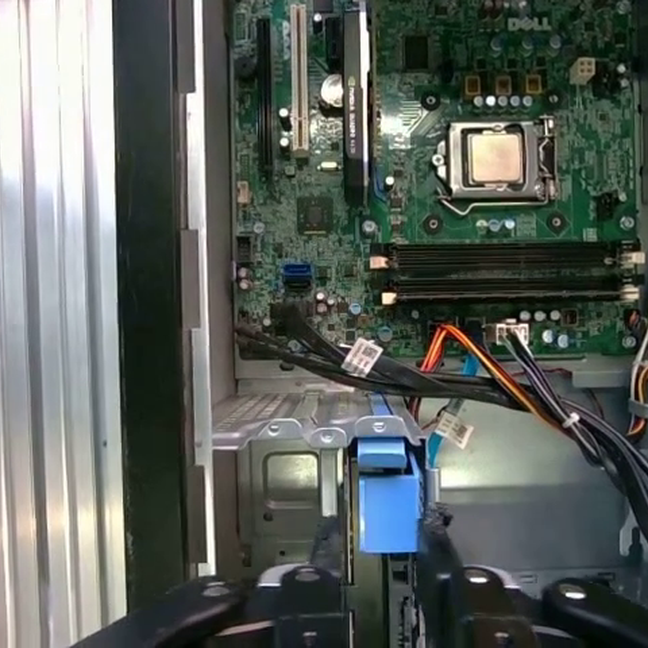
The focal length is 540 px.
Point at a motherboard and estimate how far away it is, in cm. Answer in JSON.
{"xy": [435, 158], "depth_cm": 32.0}
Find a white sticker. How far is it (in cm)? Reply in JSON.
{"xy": [363, 357], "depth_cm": 25.3}
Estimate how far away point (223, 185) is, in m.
0.30
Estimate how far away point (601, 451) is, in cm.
26.5
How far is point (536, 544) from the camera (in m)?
0.34
